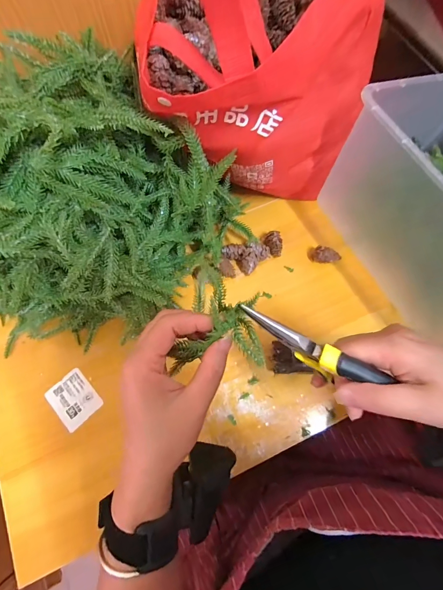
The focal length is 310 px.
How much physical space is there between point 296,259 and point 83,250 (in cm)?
27.8

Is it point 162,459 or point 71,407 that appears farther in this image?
point 71,407

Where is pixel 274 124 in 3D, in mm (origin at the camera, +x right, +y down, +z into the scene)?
(51, -166, 295)

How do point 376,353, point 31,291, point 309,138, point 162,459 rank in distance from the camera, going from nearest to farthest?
1. point 162,459
2. point 376,353
3. point 31,291
4. point 309,138

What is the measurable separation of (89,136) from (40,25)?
301 millimetres

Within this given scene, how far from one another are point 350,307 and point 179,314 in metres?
0.280

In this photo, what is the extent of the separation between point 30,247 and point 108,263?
6.8cm

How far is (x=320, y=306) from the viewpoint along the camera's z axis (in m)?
0.416

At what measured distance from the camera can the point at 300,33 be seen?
23.5 cm

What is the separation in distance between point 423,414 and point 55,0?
61.1cm

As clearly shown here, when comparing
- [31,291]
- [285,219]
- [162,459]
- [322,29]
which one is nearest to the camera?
[162,459]

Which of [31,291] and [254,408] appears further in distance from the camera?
[254,408]

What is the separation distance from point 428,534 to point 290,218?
14.25 inches

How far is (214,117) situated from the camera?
288 millimetres

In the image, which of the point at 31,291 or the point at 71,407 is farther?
the point at 71,407

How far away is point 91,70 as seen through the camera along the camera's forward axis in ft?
0.933

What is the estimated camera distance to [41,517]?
336mm

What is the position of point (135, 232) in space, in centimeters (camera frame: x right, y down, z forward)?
(-9.1, -6.6, 32.1)

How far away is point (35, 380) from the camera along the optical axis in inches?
14.90

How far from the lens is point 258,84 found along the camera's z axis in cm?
23.5

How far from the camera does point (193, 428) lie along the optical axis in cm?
20.5

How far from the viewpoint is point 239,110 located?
0.288m

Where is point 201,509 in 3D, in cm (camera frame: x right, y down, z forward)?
(-1.6, 16.7, 24.8)
